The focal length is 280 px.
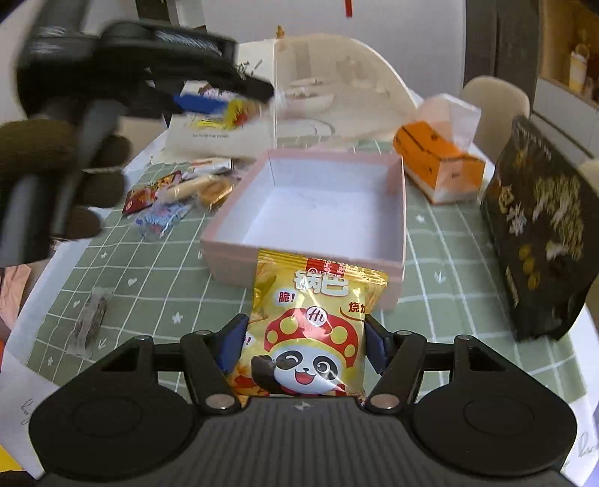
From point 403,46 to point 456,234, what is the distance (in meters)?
1.821

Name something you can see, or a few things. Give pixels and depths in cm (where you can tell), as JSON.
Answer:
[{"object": "open pink box", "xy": [397, 240]}, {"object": "black bag", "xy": [539, 240], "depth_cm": 20.2}, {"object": "small clear packet", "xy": [89, 322]}, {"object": "orange tissue pack", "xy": [438, 165], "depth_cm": 33.4}, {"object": "yellow panda snack bag", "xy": [310, 330], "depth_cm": 11.0}]

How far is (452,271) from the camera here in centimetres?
28.9

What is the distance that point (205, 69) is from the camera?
0.452 ft

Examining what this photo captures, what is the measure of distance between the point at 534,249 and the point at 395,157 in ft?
0.709

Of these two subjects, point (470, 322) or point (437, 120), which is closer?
point (470, 322)

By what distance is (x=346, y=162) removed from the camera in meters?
0.376

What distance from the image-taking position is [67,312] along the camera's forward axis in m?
0.297

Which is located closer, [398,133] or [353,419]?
[353,419]

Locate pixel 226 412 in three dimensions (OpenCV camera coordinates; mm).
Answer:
(-17, 35, 53)

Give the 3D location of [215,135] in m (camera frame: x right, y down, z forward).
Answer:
(-0.181, -0.244, 0.517)

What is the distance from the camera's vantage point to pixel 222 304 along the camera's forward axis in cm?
29.2

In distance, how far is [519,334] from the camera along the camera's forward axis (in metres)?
0.209

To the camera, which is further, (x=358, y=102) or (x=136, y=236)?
(x=358, y=102)

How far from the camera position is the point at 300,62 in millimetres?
598

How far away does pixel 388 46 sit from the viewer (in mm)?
1432

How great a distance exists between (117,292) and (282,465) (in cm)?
37.5

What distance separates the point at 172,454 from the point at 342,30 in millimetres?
2061
